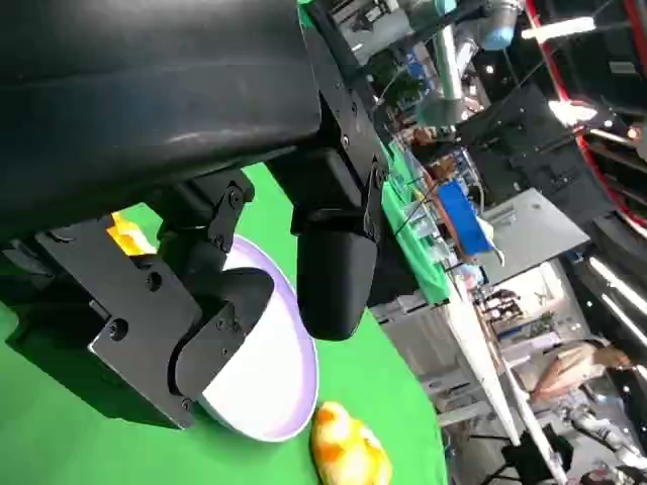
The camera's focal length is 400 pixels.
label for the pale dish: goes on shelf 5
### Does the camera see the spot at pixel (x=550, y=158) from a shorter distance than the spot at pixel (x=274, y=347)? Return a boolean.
False

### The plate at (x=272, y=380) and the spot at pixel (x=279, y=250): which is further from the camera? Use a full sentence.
When the plate at (x=272, y=380) and the spot at pixel (x=279, y=250) are compared by camera distance, the farther is the spot at pixel (x=279, y=250).

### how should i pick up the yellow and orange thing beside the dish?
grip it gently around the middle so it doesn't get squashed or slip.

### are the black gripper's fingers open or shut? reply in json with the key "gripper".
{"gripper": "open"}

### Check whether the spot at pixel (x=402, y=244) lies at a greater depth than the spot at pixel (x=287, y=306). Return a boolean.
True

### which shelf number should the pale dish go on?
shelf 5

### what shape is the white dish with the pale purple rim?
round

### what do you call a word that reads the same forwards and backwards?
a palindrome

